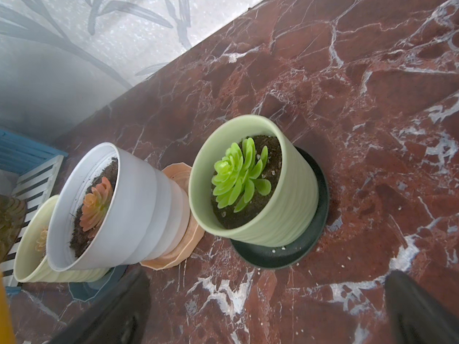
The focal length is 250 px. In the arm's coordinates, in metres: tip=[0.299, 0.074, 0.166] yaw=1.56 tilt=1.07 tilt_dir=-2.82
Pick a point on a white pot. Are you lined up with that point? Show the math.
White pot: at (144, 226)
Going straight down, the gripper lands at: (359, 285)
Gap right in the image ~ -0.197 m
Gap up in the image ~ 0.050 m
Image right, in the arm's axes = (cos(yaw), sin(yaw)) = (cos(1.56), sin(1.56)) = (0.011, 1.000)
Image up, in the arm's axes = (-sin(yaw), cos(yaw)) = (-1.000, 0.011)
Move = gap right * image right + gap up * image up = -0.197 * (0.011, 1.000) + 0.050 * (-1.000, 0.011) = (-0.052, -0.196) m
Goal = tip + move = (0.299, 0.074) + (-0.052, -0.196) = (0.247, -0.122) m
Length of the move = sqrt((-0.052)**2 + (-0.196)**2) = 0.203 m
Lined up (within 0.02 m)? 0.203 >= 0.02, so no
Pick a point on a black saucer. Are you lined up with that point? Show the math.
Black saucer: at (270, 258)
Going straight down, the gripper lands at: (359, 285)
Gap right in the image ~ -0.084 m
Gap up in the image ~ 0.023 m
Image right, in the arm's axes = (cos(yaw), sin(yaw)) = (cos(1.56), sin(1.56)) = (0.011, 1.000)
Image up, in the arm's axes = (-sin(yaw), cos(yaw)) = (-1.000, 0.011)
Move = gap right * image right + gap up * image up = -0.084 * (0.011, 1.000) + 0.023 * (-1.000, 0.011) = (-0.024, -0.084) m
Goal = tip + move = (0.299, 0.074) + (-0.024, -0.084) = (0.275, -0.010) m
Length of the move = sqrt((-0.024)**2 + (-0.084)**2) = 0.087 m
Lined up (within 0.02 m)? 0.087 >= 0.02, so no
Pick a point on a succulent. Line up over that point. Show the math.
Succulent: at (236, 180)
Going straight down, the gripper lands at: (359, 285)
Gap right in the image ~ -0.074 m
Gap up in the image ~ 0.074 m
Image right, in the arm's axes = (cos(yaw), sin(yaw)) = (cos(1.56), sin(1.56)) = (0.011, 1.000)
Image up, in the arm's axes = (-sin(yaw), cos(yaw)) = (-1.000, 0.011)
Move = gap right * image right + gap up * image up = -0.074 * (0.011, 1.000) + 0.074 * (-1.000, 0.011) = (-0.075, -0.073) m
Goal = tip + move = (0.299, 0.074) + (-0.075, -0.073) = (0.224, 0.001) m
Length of the move = sqrt((-0.075)**2 + (-0.073)**2) = 0.105 m
Lined up before the move (within 0.02 m)? 0.105 >= 0.02, so no
